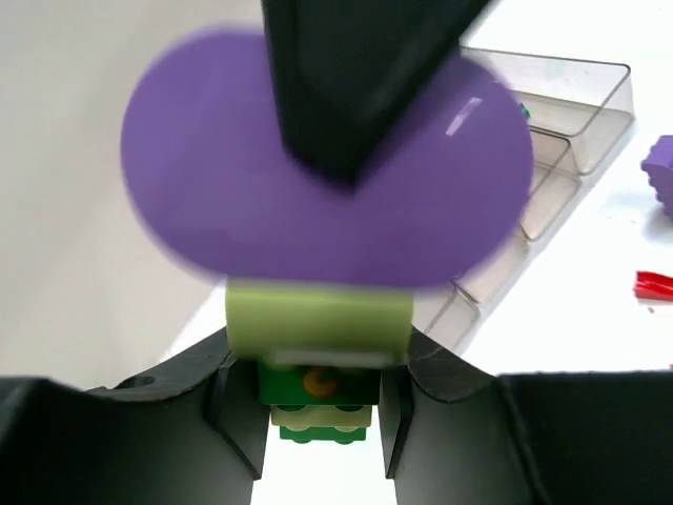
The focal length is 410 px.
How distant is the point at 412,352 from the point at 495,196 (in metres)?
0.04

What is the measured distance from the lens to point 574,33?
0.47 m

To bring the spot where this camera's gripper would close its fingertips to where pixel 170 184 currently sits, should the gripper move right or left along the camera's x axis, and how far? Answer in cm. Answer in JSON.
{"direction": "left", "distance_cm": 1.8}

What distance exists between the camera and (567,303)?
34.7cm

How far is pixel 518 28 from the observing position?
523 mm

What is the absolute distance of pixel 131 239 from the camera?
0.56 metres

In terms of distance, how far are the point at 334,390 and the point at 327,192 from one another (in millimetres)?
59

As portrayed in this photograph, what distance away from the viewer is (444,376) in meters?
0.07

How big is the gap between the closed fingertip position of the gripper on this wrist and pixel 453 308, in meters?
0.23

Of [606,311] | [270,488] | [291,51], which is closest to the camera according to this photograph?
[291,51]

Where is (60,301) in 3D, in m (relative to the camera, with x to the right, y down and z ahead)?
(-0.376, 0.058, 0.549)

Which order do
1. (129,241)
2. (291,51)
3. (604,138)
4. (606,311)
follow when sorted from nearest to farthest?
(291,51) < (606,311) < (604,138) < (129,241)

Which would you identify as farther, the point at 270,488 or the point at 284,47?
the point at 270,488

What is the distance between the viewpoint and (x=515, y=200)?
0.06 metres

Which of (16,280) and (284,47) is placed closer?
(284,47)

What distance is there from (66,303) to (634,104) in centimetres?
70.4

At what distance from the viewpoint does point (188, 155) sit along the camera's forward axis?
2.29 inches

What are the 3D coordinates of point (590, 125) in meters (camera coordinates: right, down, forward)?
(0.215, -0.114, 0.349)

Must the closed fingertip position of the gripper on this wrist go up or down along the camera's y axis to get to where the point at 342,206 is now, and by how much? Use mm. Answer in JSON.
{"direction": "up", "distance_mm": 24}

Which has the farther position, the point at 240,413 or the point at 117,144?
the point at 117,144

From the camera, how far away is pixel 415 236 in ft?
0.21

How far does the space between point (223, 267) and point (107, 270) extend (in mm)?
585

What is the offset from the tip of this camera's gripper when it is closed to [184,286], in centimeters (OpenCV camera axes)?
(-23.7, 2.8, 49.3)

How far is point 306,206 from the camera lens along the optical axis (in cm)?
6.2

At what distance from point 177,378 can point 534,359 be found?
33.6 cm

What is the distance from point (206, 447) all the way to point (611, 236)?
0.38 m

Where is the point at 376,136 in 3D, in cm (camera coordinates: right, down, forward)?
(0.5, -1.6, 5.4)
